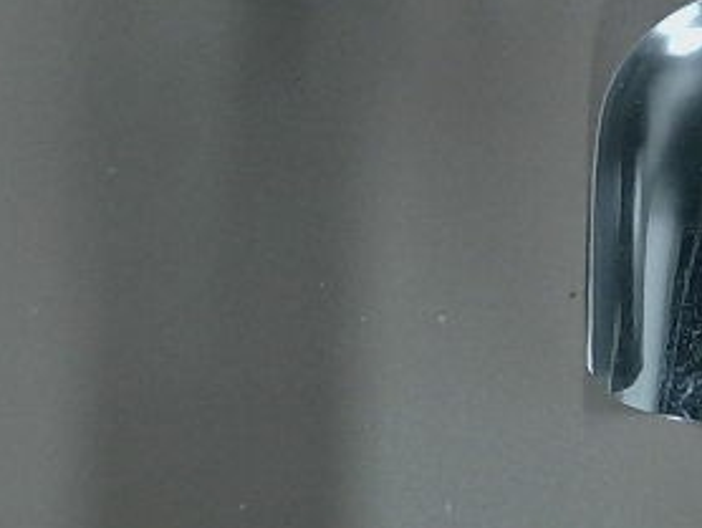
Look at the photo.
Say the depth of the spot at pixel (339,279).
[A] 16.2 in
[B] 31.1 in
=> A
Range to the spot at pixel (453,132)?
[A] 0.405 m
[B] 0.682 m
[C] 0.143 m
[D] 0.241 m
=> A
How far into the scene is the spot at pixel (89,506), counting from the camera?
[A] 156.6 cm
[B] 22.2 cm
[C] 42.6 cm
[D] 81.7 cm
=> C
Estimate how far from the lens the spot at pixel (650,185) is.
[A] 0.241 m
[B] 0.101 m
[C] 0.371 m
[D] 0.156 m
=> C
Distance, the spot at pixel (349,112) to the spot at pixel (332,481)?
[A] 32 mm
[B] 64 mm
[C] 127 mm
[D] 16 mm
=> C
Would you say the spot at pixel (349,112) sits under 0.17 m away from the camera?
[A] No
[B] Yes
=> A
